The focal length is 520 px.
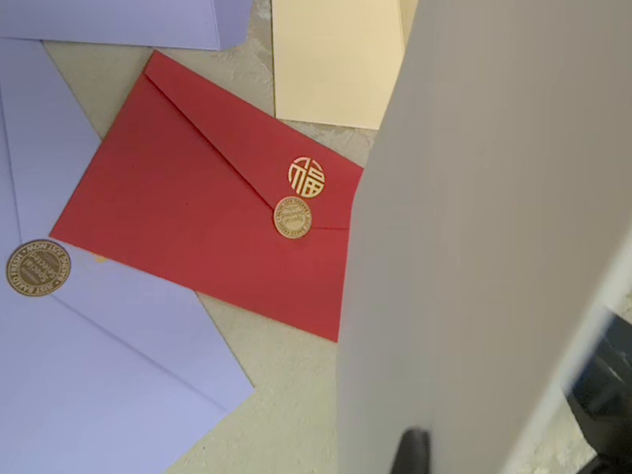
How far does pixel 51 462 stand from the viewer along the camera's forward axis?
28.0 cm

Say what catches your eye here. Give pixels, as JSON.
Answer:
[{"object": "white envelope", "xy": [554, 112]}]

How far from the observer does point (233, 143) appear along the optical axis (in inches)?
12.97

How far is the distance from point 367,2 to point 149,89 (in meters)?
0.174

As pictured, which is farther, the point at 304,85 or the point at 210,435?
the point at 304,85

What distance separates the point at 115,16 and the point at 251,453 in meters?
0.239

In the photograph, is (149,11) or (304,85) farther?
(304,85)

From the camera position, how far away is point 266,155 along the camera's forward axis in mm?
337

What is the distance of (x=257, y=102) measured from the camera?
1.118 ft

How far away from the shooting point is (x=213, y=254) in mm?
318

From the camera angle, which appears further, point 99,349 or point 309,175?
point 309,175

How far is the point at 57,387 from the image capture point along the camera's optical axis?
0.283 meters

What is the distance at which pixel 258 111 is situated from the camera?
33.9 centimetres

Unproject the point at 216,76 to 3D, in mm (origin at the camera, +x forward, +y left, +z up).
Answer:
(332, 59, 94)

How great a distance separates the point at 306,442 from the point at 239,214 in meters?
0.130

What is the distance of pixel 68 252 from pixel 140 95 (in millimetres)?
86

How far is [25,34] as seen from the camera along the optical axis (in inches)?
11.52

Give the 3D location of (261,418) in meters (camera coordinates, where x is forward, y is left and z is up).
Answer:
(0.318, 0.026, -0.092)
